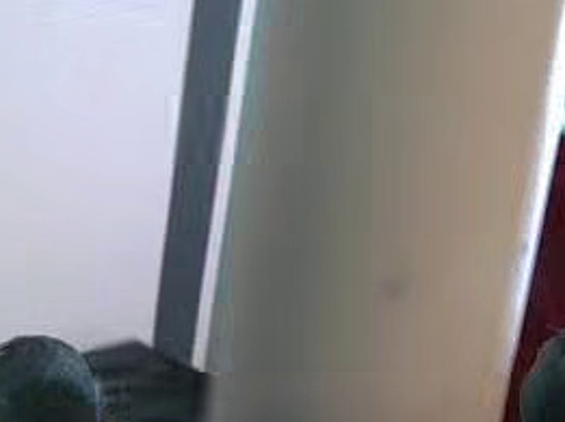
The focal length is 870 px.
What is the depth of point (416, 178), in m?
0.083
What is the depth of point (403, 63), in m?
0.082
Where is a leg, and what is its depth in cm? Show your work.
Location: (386, 338)
Edges: (225, 315), (512, 357)
Size in pixels = √((512 − 225)² + (357 − 315)²) = 290 px
Real size ≈ 3.1 cm
Depth = focal length × real size ÷ size in pixels = 870 × 3.1 ÷ 290 = 9.3 cm
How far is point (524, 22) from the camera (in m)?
0.083
